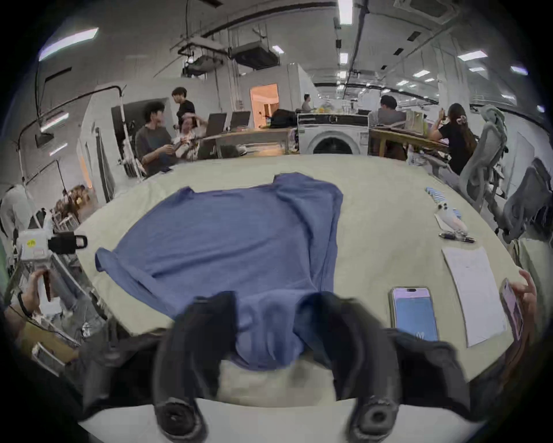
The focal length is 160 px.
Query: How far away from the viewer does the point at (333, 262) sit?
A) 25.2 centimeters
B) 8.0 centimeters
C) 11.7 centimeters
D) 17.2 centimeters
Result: A)
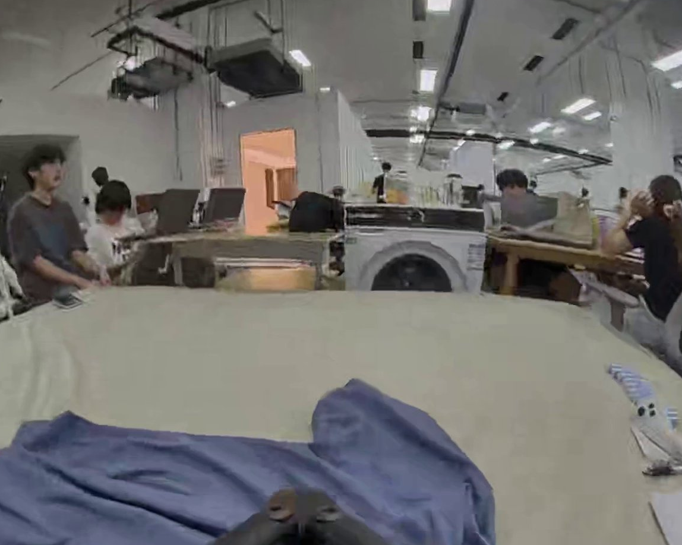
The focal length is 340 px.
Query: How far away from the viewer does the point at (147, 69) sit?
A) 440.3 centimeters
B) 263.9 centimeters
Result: A)
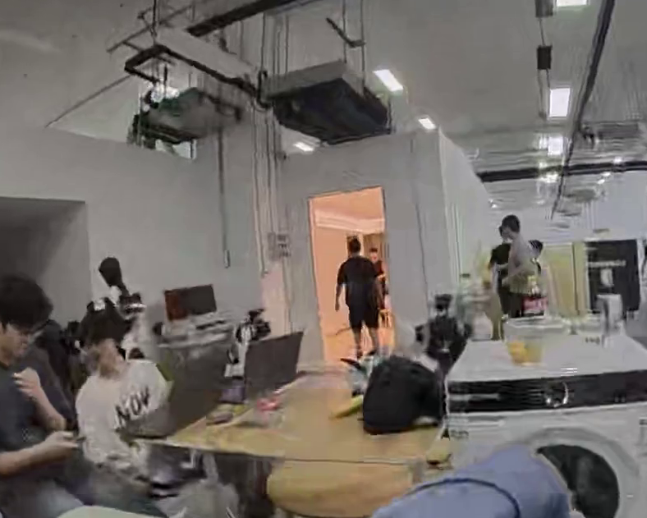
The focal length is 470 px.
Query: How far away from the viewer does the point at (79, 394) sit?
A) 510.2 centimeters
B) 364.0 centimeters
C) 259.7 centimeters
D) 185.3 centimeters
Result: D)
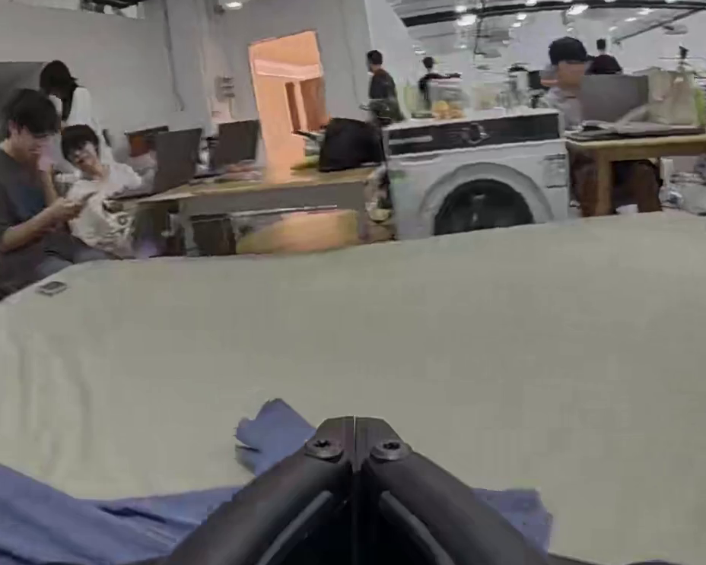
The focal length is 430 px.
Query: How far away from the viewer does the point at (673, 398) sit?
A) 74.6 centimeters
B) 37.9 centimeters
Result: B)
